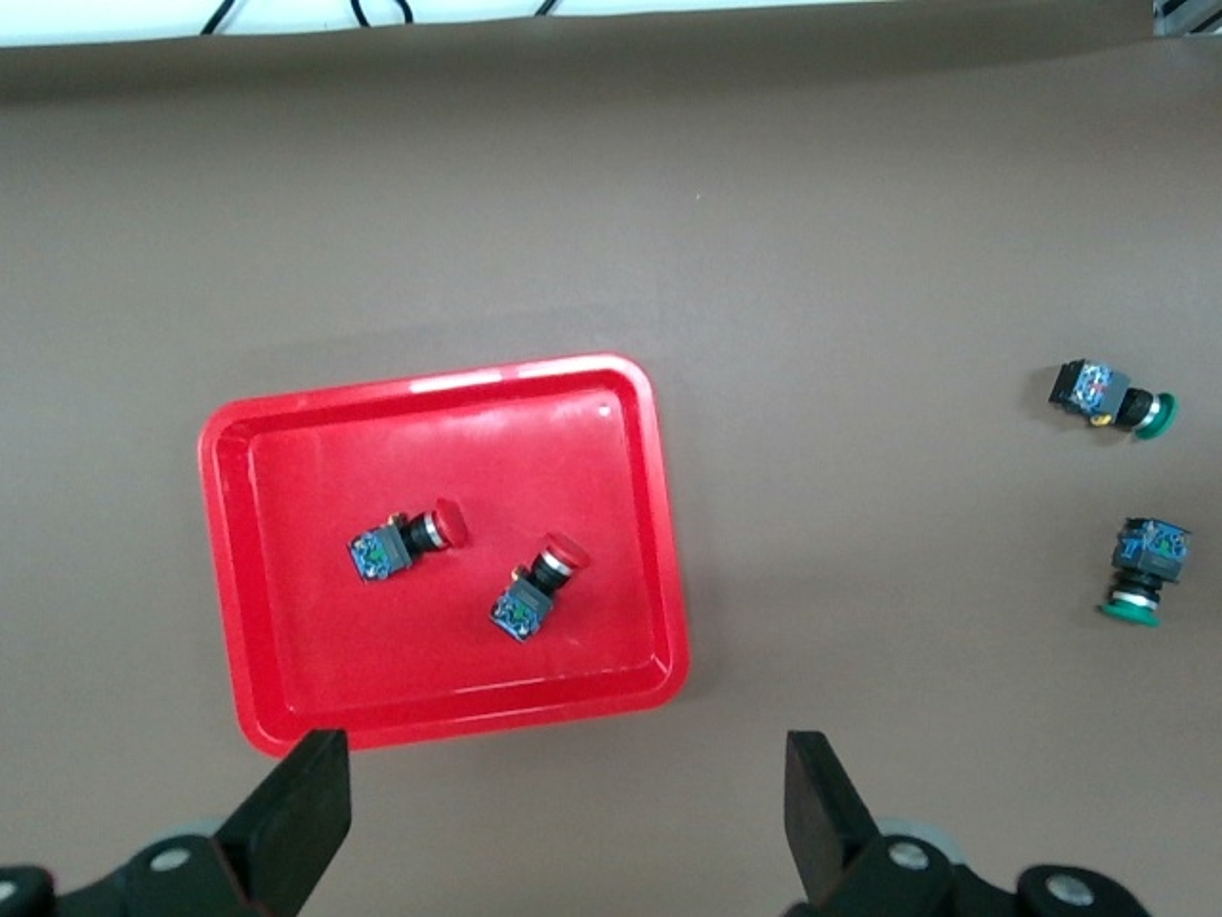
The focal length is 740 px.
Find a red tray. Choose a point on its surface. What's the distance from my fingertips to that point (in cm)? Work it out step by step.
Where the fingertips would meet: at (570, 746), depth ~ 16.4 cm
Red tray: at (545, 447), depth ~ 56.7 cm
Ahead = object depth - fingertip depth = 56.7 - 16.4 = 40.3 cm
Right of the fingertips ~ -4.5 cm
Down from the fingertips ~ -7.7 cm
Distance = sqrt(ahead**2 + right**2 + down**2) = sqrt(40.3**2 + (-4.5)**2 + (-7.7)**2) = 41.3 cm
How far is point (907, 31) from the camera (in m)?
0.568
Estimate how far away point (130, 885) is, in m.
0.098
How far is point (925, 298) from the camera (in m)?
0.572
